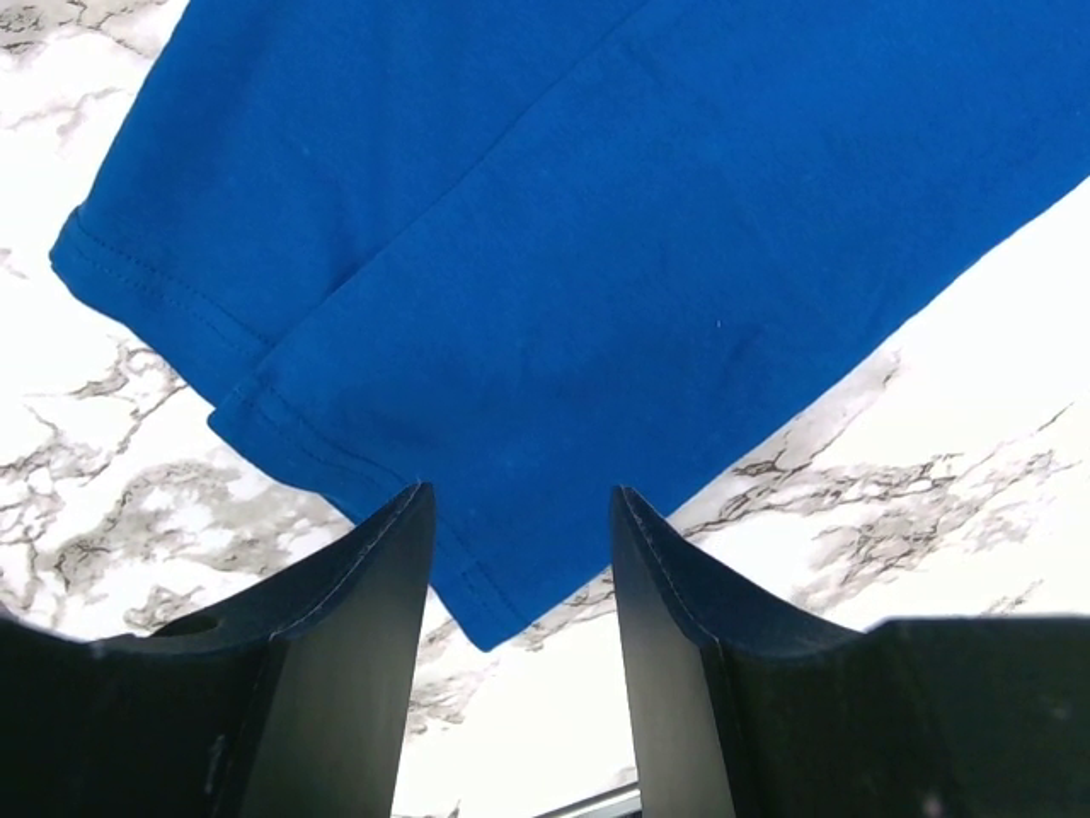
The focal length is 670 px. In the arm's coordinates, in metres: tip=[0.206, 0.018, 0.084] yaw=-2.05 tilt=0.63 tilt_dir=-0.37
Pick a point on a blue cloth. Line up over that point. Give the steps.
Blue cloth: at (528, 259)
Where the gripper would land: (547, 423)
Gap right in the image: about -0.005 m
Gap up in the image: about 0.051 m
Image right, in the arm's axes = (cos(yaw), sin(yaw)) = (cos(-2.05), sin(-2.05)) = (-0.461, -0.887)
Image up, in the arm's axes = (-sin(yaw), cos(yaw)) = (0.887, -0.461)
Move = gap right * image right + gap up * image up = -0.005 * (-0.461, -0.887) + 0.051 * (0.887, -0.461) = (0.048, -0.019) m
New position = tip + move = (0.206, 0.018) + (0.048, -0.019) = (0.254, -0.001) m
Length of the move = sqrt(0.048^2 + (-0.019)^2) = 0.052 m
Lined up before the move (within 0.02 m)? 0.052 >= 0.02, so no
